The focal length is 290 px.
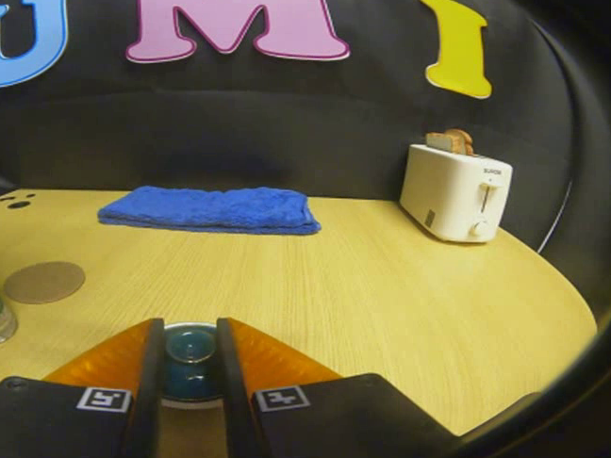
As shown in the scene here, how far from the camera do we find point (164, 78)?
37.6 cm

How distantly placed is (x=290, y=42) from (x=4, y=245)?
1.878 ft

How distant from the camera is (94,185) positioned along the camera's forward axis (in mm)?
486

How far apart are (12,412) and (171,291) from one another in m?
0.22

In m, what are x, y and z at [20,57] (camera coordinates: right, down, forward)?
(-0.509, -0.436, 0.234)

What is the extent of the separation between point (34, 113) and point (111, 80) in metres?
0.22

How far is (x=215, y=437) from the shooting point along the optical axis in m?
0.11

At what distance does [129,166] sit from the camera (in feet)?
1.55

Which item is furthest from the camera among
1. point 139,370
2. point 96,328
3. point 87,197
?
point 87,197

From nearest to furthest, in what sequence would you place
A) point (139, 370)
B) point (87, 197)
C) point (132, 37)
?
point (139, 370)
point (132, 37)
point (87, 197)

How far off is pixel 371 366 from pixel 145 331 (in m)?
0.16

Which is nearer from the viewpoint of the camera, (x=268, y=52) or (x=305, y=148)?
(x=268, y=52)

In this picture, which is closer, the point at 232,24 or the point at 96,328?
the point at 96,328

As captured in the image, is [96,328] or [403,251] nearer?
[96,328]

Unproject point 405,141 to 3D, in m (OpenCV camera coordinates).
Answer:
(0.220, -0.183, 0.506)

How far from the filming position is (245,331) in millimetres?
131

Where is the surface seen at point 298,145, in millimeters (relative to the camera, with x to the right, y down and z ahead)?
(-4, -166, 494)

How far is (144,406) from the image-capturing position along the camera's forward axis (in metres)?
0.06

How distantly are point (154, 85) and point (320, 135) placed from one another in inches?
12.07

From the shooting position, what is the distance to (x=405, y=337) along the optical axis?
222 millimetres

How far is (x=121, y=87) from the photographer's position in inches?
14.40

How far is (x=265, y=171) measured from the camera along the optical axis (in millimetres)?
519
